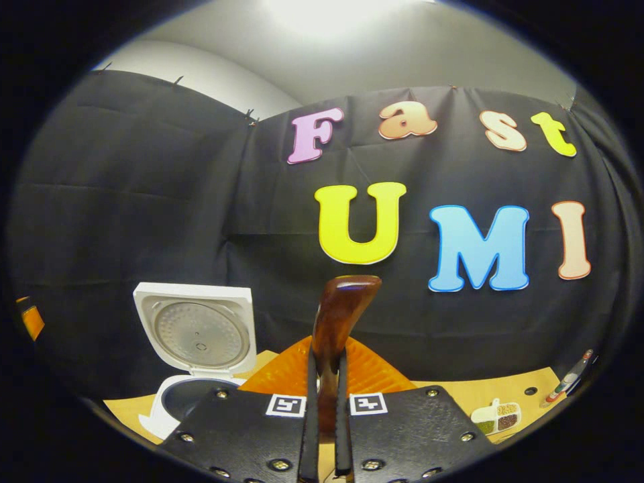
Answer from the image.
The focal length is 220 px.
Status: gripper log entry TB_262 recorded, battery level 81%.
> Is the distance from the camera to the surface at (508, 245) greater than the distance to the surface at (237, 255)? Write 1 for yes and 0 for no.
0
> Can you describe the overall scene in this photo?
A gripper with black plates holds a glossy brown handle above a light wooden table. An open white appliance stands on the left and a small white dish sits on the right. Behind them hangs a black curtain decorated with colourful letters.
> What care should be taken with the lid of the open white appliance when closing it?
Lower it gently, keeping fingers clear.
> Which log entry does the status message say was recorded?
The log entry recorded was TB_262.
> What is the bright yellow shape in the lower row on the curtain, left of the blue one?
The letter U
